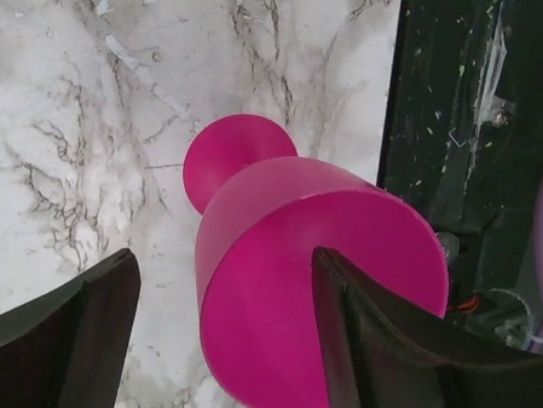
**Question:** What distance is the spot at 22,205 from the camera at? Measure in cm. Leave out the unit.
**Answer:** 27.7

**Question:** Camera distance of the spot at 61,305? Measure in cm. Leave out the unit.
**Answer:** 9.4

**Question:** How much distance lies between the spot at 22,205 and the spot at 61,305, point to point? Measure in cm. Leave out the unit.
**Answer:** 21.4

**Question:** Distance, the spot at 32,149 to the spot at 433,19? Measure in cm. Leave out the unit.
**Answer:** 25.6

